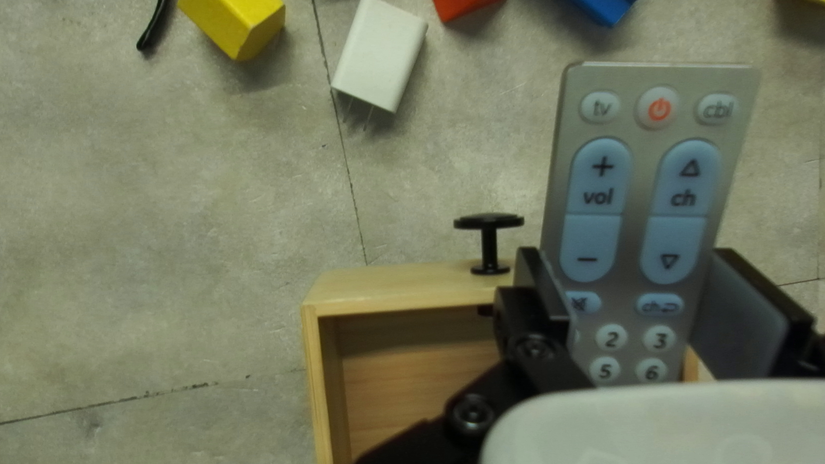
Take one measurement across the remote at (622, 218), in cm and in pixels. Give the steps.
Physical span ~ 4.8 cm
Opposite edges: (545, 207), (716, 232)
Span in pixels = sqrt((716 - 545)**2 + (232 - 207)**2) = 173 px
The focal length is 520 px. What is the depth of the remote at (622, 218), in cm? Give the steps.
Distance = focal length * physical span / span in pixels = 520 * 4.8 / 173 = 14.4 cm
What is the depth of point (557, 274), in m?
0.153
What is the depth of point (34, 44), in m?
0.301
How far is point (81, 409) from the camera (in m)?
0.355
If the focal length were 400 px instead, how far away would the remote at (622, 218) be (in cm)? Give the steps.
Distance = focal length * physical span / span in pixels = 400 * 4.8 / 173 = 11.1 cm
